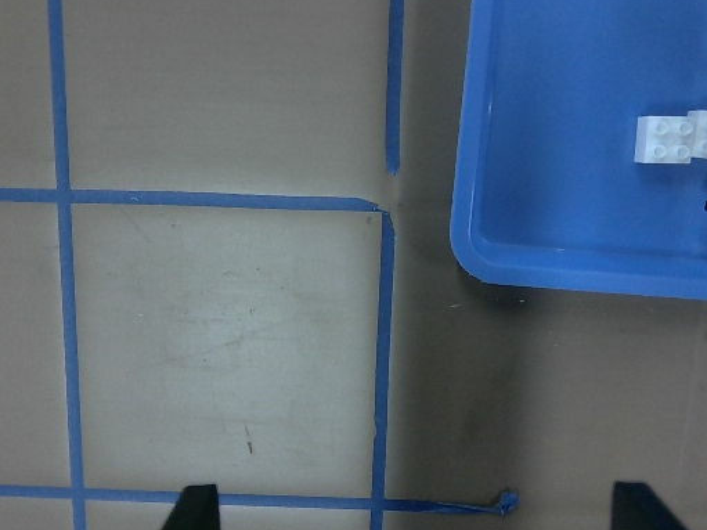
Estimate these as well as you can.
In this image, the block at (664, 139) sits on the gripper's right.
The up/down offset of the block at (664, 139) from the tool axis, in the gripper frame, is 4.3 in up.
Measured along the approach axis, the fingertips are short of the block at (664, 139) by 11.5 in.
